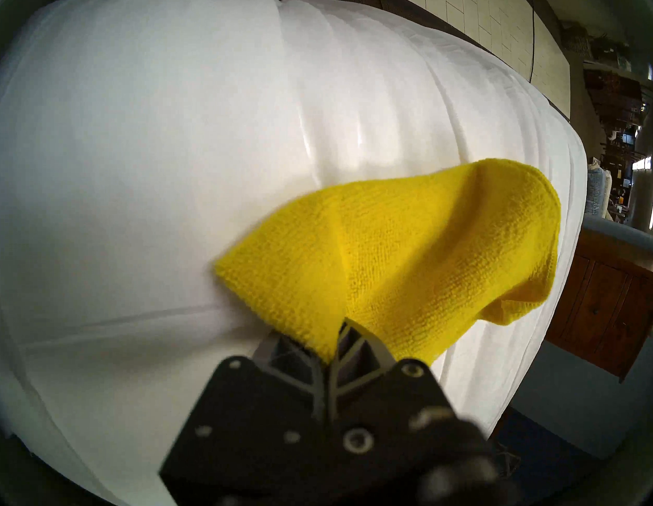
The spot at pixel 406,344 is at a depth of 0.110 metres.
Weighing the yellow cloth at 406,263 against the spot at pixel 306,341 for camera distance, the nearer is the spot at pixel 306,341.
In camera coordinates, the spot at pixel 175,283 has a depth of 0.076 metres.
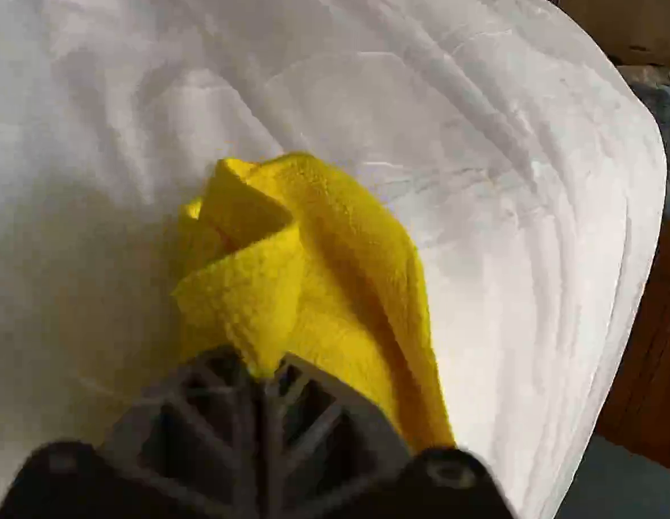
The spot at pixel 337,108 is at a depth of 0.277 metres.
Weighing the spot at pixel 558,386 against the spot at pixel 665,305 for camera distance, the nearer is the spot at pixel 558,386.
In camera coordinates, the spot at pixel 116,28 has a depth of 0.249 metres.
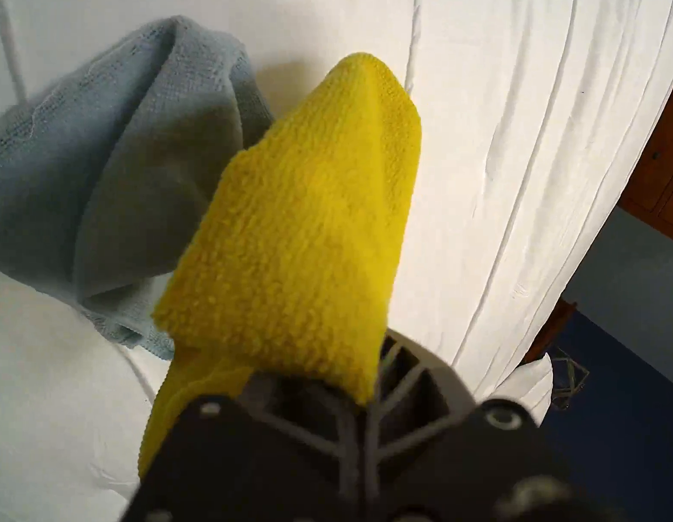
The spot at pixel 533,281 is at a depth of 0.782 metres.
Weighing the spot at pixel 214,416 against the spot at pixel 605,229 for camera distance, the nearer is the spot at pixel 214,416.
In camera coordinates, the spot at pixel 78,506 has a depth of 0.322 metres.
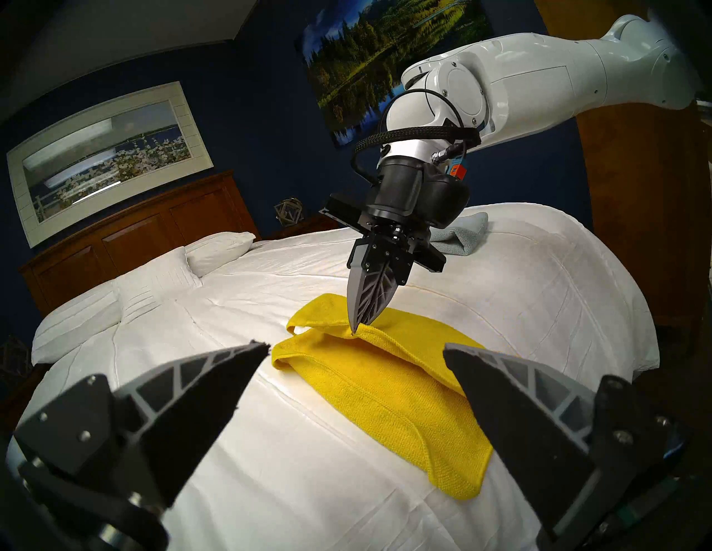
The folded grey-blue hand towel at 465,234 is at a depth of 0.450 metres.
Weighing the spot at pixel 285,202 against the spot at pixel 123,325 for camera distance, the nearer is the spot at pixel 123,325.
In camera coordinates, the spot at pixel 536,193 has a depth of 1.095 metres.
